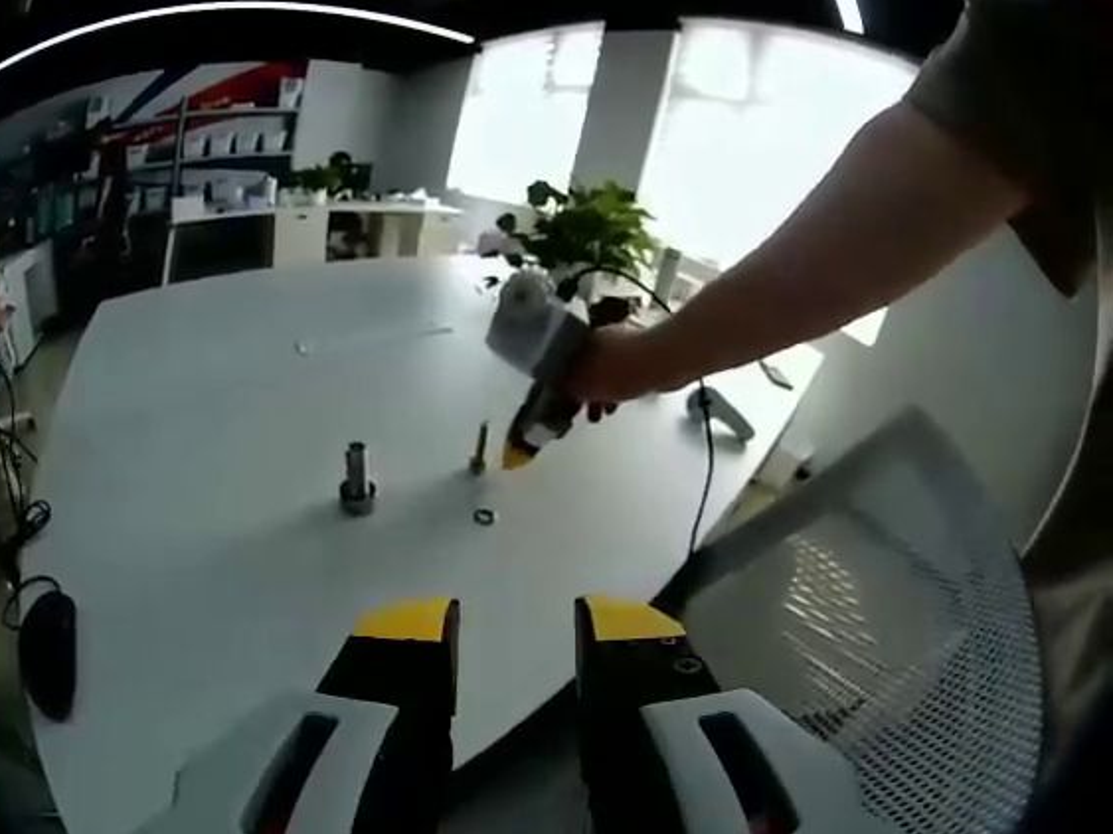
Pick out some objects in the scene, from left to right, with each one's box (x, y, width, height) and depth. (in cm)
- white cabinet: [271, 208, 57, 59]; 257.4 cm
- green potted plant: [289, 164, 49, 42]; 280.2 cm
- metal nut: [338, 480, 38, 36]; 34.8 cm
- computer monitor: [348, 162, 26, 34]; 341.4 cm
- white cabinet: [417, 213, 44, 44]; 323.9 cm
- green potted plant: [514, 180, 144, 107]; 97.4 cm

